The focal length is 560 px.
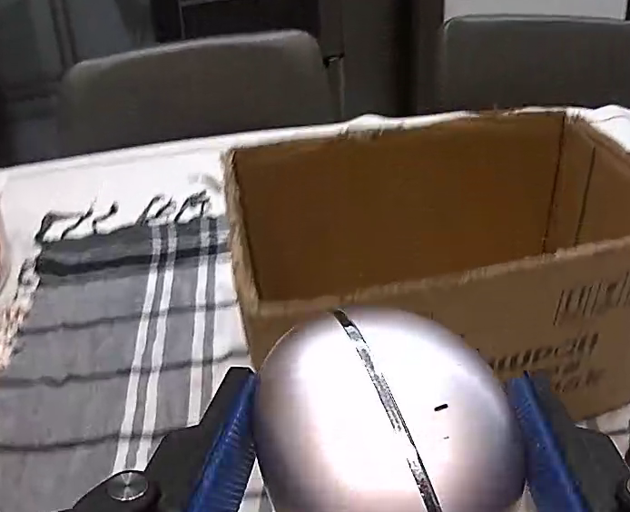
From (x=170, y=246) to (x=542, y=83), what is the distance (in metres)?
0.566

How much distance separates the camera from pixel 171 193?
59.2cm

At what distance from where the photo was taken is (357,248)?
0.378 m

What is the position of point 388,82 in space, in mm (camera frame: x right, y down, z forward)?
(233, -565, 1743)

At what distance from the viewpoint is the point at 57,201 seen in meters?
0.606

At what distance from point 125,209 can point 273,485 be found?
518 mm

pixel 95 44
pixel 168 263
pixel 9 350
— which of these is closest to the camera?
pixel 9 350

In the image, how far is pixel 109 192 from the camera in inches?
23.93

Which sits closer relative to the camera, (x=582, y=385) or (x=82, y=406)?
(x=582, y=385)

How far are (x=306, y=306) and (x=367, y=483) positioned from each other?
4.95 inches

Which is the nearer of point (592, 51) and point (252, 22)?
point (592, 51)

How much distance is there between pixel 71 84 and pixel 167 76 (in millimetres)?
136

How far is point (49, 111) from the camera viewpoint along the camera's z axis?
62.53 inches

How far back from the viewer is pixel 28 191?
63.7 centimetres

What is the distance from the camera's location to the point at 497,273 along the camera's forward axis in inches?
8.61

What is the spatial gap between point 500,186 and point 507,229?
3.9cm

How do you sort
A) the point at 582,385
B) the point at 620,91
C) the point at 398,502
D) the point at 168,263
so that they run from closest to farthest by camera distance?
the point at 398,502 < the point at 582,385 < the point at 168,263 < the point at 620,91

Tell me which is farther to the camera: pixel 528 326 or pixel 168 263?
pixel 168 263

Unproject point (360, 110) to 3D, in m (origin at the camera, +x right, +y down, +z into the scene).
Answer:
(0.148, -0.486, 1.817)

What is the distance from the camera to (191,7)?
3.110 metres

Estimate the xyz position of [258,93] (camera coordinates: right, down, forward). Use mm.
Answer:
(-76, -207, 696)

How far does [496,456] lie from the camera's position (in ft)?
0.304

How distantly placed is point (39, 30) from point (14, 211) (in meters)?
1.138
